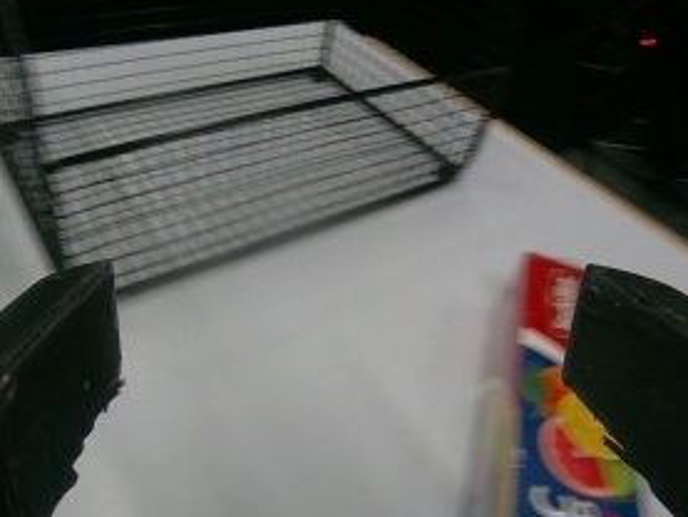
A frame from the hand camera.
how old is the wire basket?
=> The photo doesn't show how old the basket is, so I can't tell.
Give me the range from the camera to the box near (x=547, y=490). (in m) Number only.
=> 0.215
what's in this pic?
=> A blurry view of a white table with a black wire basket and a colorful package with fruit-like artwork, framed by two dark gripper fingers.
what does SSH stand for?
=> Secure Shell
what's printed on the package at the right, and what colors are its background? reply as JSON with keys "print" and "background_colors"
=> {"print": "fruit-like artwork with white lettering", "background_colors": ["red", "blue"]}
